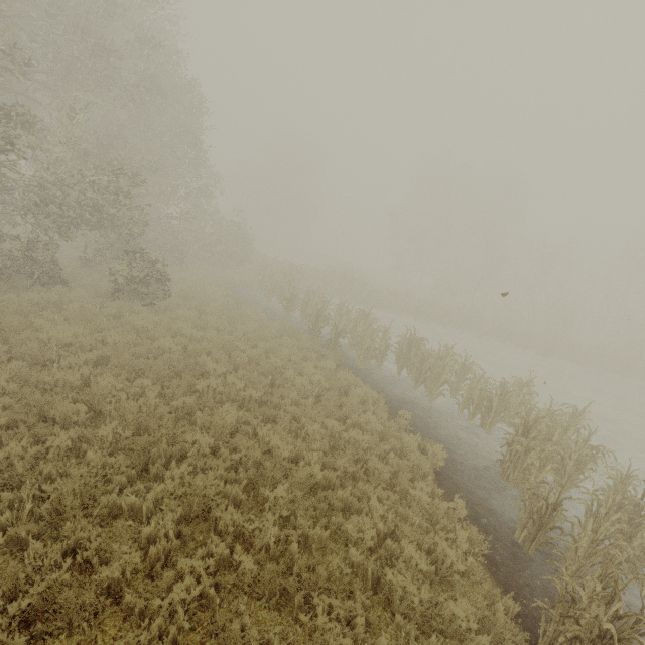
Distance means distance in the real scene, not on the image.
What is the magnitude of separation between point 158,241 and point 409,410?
724 inches

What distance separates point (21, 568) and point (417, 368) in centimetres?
1126

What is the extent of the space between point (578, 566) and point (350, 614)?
14.2 feet

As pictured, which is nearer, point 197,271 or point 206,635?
point 206,635

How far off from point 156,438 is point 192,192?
1887 centimetres

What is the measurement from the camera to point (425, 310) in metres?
25.0

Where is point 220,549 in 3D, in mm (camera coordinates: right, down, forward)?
(-1436, 3190, 4527)

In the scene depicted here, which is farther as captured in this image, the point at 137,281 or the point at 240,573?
the point at 137,281

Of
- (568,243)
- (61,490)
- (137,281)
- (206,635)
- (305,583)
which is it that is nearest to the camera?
(206,635)

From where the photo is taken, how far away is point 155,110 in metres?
17.4

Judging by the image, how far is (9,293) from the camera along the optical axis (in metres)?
11.4

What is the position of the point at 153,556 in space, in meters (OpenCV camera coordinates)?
(-2.27, 3.15, 4.34)

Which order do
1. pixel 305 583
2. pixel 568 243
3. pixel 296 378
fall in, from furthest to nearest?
pixel 568 243 > pixel 296 378 > pixel 305 583

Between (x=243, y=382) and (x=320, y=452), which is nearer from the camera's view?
(x=320, y=452)

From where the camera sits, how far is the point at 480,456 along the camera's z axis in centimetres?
910

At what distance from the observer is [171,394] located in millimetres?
7500

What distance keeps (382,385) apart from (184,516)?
830 cm

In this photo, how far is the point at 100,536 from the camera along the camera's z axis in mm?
4453

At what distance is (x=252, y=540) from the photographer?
5086mm

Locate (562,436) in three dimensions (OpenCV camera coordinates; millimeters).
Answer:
(6516, 3101, 8742)

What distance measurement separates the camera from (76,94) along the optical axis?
12.1 metres

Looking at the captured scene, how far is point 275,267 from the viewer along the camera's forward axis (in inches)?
1036
